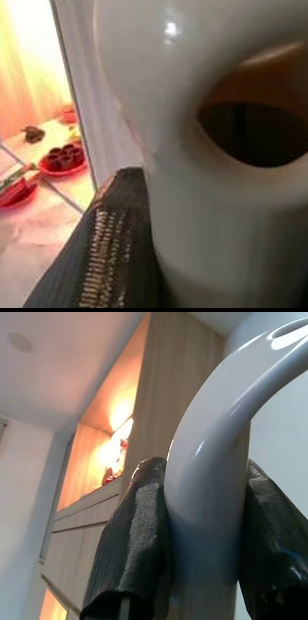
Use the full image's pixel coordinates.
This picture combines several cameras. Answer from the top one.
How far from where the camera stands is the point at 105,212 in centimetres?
7.2

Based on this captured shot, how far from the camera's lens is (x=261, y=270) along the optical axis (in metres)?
0.064

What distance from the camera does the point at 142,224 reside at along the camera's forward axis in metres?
0.071

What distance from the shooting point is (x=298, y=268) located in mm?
66

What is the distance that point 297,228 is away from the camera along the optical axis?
60mm

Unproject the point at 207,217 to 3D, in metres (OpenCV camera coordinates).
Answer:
(0.006, 0.007, 0.060)

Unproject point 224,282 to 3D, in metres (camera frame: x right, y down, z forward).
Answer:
(0.008, 0.015, 0.066)

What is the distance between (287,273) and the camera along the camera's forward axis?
65 millimetres

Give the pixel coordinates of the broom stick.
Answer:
(268, 85)

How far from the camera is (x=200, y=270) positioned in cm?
6.5

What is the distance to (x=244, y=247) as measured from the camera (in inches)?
2.41
